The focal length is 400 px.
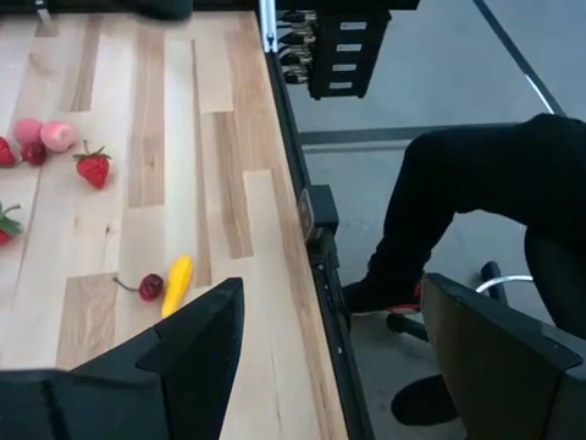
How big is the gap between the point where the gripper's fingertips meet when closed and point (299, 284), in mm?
282

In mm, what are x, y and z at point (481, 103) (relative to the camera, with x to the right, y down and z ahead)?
(905, -560, 1889)

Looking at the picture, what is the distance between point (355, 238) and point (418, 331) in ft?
1.284

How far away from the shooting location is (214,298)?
90 mm

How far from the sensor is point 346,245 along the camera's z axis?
138.7 cm

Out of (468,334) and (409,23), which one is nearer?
(468,334)

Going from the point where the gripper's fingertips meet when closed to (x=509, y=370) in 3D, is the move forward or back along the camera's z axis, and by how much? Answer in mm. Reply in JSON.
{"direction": "back", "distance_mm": 41}

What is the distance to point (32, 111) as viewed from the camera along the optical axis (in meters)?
0.479

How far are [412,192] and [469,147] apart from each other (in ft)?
0.508

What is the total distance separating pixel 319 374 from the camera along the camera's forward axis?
0.344 meters

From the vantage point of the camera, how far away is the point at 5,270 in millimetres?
368

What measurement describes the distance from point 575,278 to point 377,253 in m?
0.464

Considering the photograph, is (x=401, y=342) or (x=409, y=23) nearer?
(x=401, y=342)

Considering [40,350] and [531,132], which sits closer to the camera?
[40,350]

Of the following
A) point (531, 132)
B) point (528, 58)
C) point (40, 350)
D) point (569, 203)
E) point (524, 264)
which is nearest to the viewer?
point (40, 350)

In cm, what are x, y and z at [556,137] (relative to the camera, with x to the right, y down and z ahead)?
(42.1, -13.2, 62.8)

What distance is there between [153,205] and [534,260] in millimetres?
669

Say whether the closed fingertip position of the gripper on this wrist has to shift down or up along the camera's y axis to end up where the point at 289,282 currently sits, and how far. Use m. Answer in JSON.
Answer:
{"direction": "down", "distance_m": 0.042}

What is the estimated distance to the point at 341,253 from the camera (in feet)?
4.476

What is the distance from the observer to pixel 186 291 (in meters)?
0.372

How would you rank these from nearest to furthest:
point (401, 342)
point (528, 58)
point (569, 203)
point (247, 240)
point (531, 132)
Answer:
point (247, 240) → point (569, 203) → point (531, 132) → point (401, 342) → point (528, 58)

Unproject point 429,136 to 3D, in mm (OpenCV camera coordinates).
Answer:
(268, -165, 779)

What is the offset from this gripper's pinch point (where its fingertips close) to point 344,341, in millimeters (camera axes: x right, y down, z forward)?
(37, 91, 251)

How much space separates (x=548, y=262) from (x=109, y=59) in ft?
2.546

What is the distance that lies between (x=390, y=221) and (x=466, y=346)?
0.884m

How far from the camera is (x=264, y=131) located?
1.626 feet

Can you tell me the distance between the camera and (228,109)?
51.2 cm
